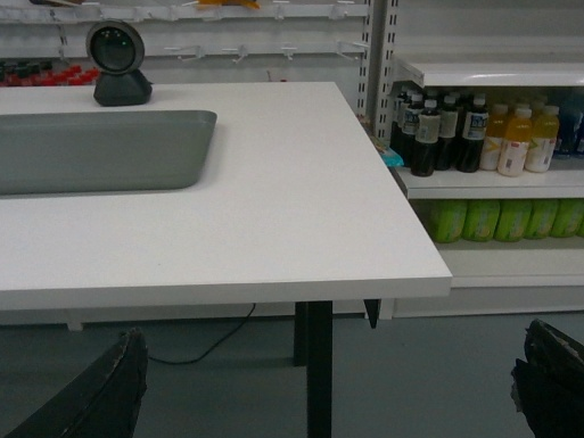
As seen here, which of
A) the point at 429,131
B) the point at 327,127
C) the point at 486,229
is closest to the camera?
the point at 327,127

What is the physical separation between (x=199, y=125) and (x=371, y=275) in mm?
435

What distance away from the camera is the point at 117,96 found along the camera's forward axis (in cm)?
81.7

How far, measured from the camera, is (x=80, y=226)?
1.429 feet

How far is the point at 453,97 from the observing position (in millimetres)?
1332

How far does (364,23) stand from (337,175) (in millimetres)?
1047

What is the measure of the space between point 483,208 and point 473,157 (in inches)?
8.05

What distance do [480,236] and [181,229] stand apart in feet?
4.291

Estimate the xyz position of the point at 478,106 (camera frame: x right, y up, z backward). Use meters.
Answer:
(0.530, 0.320, -1.303)

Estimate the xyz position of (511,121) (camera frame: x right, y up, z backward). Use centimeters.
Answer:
(62.3, 27.8, -129.9)

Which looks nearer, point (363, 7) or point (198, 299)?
point (198, 299)

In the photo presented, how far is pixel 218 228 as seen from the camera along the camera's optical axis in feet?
1.427

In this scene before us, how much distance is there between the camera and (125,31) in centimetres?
78.6

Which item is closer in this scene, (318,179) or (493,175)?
(318,179)

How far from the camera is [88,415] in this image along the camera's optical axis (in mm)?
72

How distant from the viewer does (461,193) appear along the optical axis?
1287 millimetres

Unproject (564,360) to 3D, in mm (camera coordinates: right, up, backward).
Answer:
(52, -27, -85)

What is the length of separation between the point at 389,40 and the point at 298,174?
1.067 meters

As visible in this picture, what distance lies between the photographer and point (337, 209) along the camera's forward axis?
18.36 inches

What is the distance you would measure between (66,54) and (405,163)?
3.586 ft

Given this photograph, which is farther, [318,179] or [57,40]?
[57,40]

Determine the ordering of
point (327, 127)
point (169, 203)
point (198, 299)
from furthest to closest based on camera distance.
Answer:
point (327, 127), point (169, 203), point (198, 299)

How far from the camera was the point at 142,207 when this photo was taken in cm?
47.1
